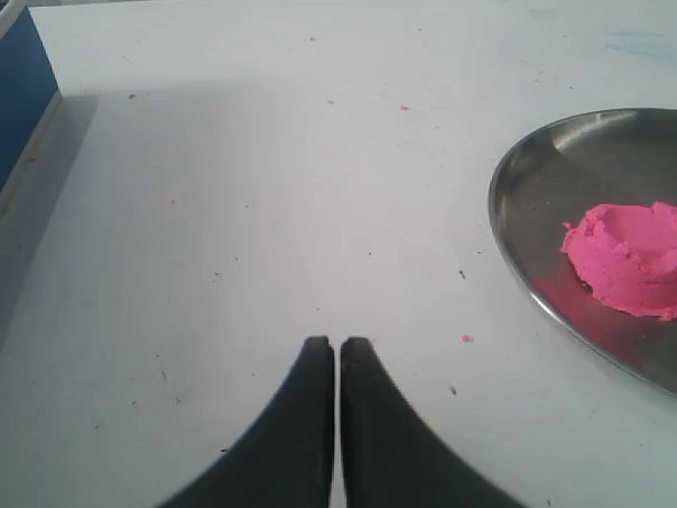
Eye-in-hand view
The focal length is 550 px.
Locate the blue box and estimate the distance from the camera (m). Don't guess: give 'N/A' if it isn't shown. (x=1, y=110), 0.381 m
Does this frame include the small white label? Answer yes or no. no
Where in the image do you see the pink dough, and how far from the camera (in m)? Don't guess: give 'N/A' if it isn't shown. (x=634, y=255), 0.284 m
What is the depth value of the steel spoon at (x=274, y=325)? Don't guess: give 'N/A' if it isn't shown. N/A
